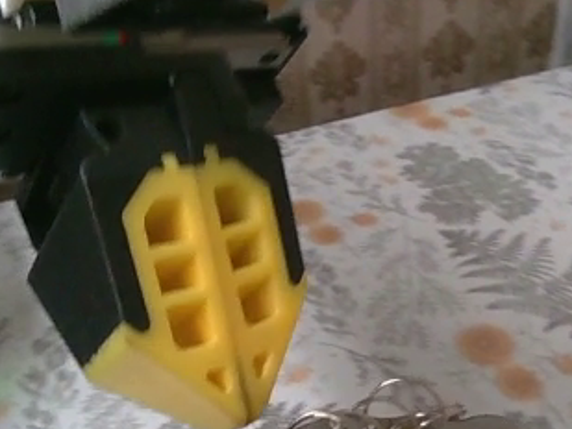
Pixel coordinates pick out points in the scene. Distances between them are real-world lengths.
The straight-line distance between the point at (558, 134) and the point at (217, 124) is 62cm.
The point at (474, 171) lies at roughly 67cm from the camera.
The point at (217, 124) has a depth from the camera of 18cm.
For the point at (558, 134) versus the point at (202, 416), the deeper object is the point at (558, 134).
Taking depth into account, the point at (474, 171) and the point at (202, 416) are 54cm apart.
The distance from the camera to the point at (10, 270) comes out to 60cm.
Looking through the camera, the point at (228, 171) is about 17cm away.
